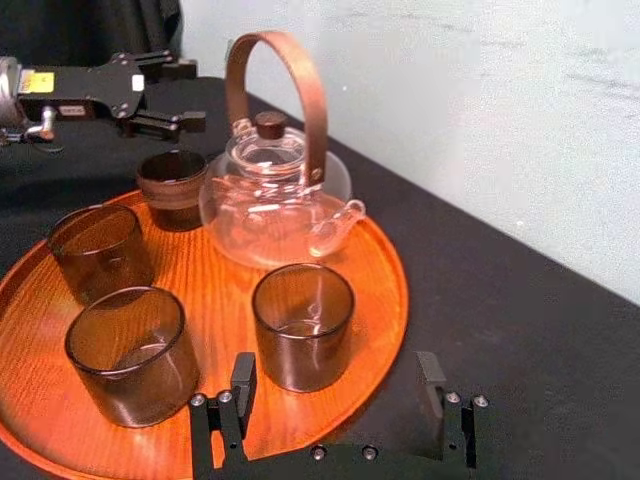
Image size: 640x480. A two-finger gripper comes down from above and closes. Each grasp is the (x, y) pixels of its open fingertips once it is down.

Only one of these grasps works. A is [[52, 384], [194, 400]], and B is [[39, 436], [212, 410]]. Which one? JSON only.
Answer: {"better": "A", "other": "slips"}

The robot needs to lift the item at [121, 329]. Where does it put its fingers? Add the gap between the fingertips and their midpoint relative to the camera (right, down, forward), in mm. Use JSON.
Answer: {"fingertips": [[61, 392], [206, 326]], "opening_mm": 88, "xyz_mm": [-114, 69, 245]}

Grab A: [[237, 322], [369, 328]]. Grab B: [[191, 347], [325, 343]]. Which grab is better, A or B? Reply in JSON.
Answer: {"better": "A", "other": "blocked"}

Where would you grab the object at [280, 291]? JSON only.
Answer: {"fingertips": [[239, 327], [366, 326]]}

